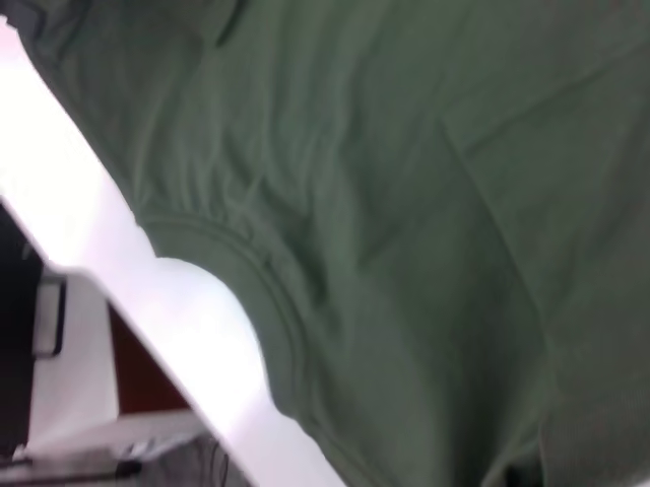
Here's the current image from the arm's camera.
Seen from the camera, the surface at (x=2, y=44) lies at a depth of 56.3 centimetres.
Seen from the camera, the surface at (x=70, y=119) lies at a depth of 46.0 centimetres.
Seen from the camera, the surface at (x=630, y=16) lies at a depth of 23.5 centimetres.
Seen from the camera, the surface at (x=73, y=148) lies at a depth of 46.0 centimetres.
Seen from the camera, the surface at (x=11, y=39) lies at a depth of 54.7 centimetres.
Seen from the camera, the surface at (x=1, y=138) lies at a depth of 53.1 centimetres.
